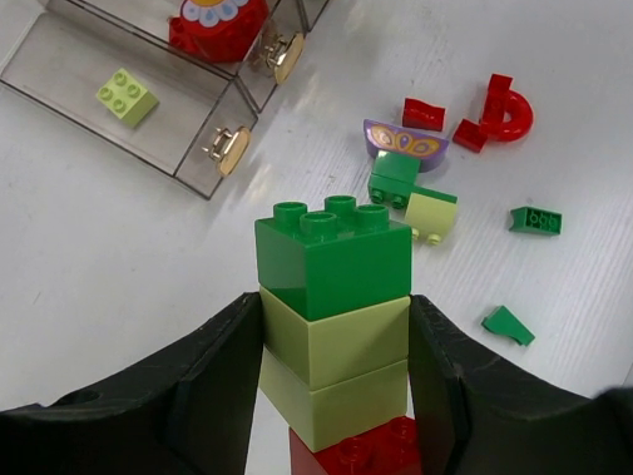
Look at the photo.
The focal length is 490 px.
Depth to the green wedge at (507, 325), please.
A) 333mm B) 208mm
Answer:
A
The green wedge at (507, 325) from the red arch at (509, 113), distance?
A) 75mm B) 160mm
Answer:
B
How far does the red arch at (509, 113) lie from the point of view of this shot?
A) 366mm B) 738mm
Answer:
A
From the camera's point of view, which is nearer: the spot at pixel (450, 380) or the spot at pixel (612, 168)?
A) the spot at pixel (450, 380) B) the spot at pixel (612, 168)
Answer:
A
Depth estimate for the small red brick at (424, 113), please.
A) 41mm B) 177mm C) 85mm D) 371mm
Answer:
D
